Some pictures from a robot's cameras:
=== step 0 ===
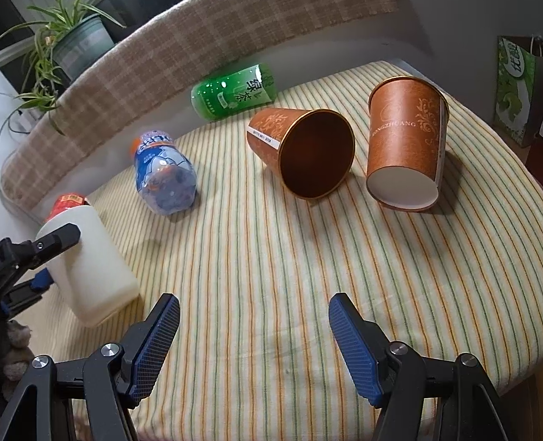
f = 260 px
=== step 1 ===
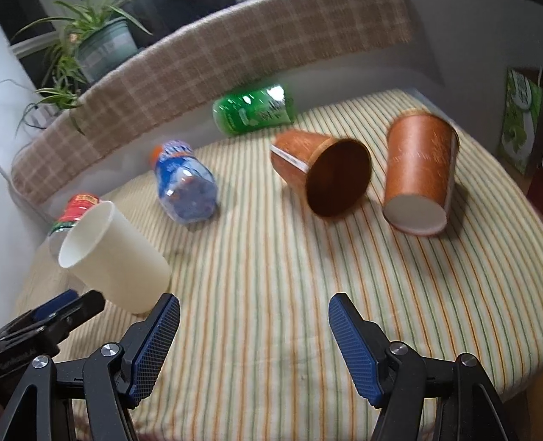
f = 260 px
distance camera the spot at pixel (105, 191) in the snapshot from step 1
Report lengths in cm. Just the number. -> 49.6
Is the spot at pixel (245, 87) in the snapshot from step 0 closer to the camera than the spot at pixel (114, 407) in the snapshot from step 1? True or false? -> false
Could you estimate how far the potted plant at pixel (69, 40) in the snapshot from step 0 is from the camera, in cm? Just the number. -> 31.4
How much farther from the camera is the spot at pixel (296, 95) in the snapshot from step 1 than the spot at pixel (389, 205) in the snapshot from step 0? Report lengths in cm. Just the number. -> 22.3
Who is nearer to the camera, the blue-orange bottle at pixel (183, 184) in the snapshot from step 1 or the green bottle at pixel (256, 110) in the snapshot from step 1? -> blue-orange bottle
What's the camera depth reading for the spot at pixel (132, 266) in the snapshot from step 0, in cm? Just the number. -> 25.5
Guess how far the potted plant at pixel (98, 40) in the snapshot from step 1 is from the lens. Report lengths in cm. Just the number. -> 35.8
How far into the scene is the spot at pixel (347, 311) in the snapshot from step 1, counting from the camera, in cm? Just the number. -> 9.6
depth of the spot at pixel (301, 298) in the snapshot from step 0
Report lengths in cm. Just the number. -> 16.9
